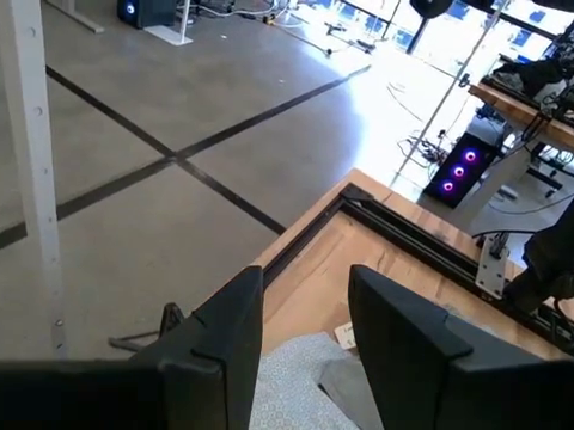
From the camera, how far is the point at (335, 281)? 63.4 cm
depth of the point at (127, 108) 228.2 cm
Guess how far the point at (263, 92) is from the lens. 306.9 cm
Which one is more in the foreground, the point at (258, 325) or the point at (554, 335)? The point at (258, 325)
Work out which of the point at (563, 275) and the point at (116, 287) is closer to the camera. The point at (563, 275)
